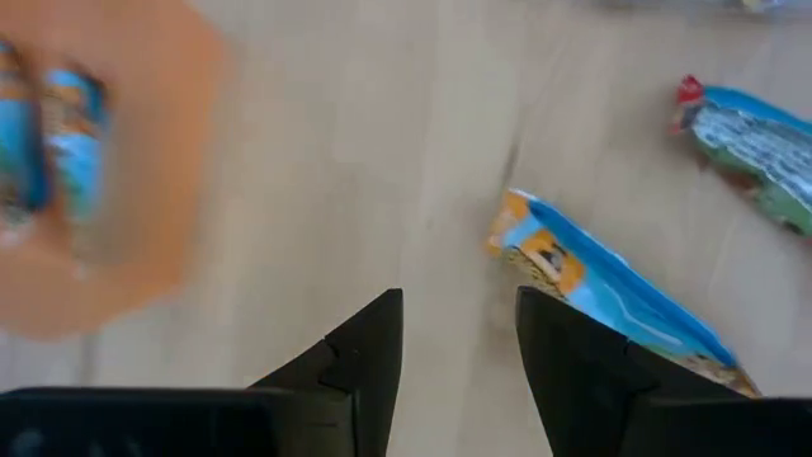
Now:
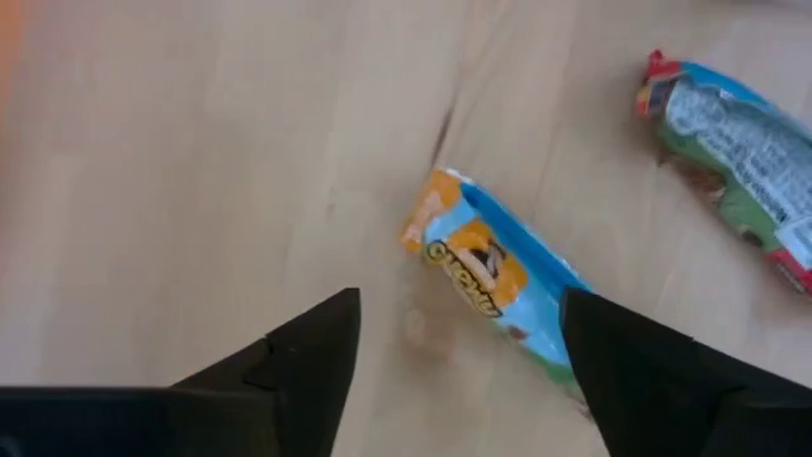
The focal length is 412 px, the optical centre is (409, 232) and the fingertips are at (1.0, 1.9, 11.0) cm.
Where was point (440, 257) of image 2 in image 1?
[516, 258]
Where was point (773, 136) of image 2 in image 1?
[795, 142]
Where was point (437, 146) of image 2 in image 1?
[507, 172]
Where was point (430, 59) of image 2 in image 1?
[497, 104]
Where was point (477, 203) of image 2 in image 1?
[542, 216]
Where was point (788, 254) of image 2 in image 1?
out of view
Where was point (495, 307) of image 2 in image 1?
[561, 295]
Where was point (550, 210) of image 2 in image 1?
[605, 214]
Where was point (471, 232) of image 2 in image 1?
[538, 239]
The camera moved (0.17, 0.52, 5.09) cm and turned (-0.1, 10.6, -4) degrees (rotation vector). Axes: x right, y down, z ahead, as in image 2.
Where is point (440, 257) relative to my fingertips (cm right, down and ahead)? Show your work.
In image 1: (516, 258)
Lens distortion: small
Corrected for the turn = (516, 258) rotated by (0.1, -10.6, 4) degrees = (436, 261)
Disparity in x = 436 - 440 = -4 px, too small to triangulate
Estimated depth ≈ 14.4 cm
Right of the camera = (x - centre x) · depth / focal length = (440 - 409) · 14.4 / 412 = 1.1 cm
Down from the camera = (y - centre y) · depth / focal length = (257 - 232) · 14.4 / 412 = 0.9 cm
Offset = (right, down, depth) - fingertips = (1.1, 0.9, 14.4) - (1.0, 1.9, 11.0) = (0.1, -1.0, 3.4) cm
Between the fingers? no
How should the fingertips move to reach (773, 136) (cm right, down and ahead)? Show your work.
In image 1: (795, 142)
Lens distortion: small
Corrected for the turn = (795, 142) rotated by (0.1, -10.6, 4) degrees = (676, 175)
Disparity in x = 676 - 773 = -97 px
Pixels from centre = 676 - 409 = 267 px
Depth = (focal length · move right - pixels from centre · move ahead) / disparity = (412 · 0.17 - 267 · 5.09) / (-97) = (70.04 - 1359.03) / (-97) = -1288.99 / (-97) = 13.3 cm
Right of the camera ≈ 11.9 cm
Down from the camera ≈ -3.2 cm
Offset = (right, down, depth) - fingertips = (11.9, -3.2, 13.3) - (1.0, 1.9, 11.0) = (10.9, -5.1, 2.3) cm
Between the fingers? no
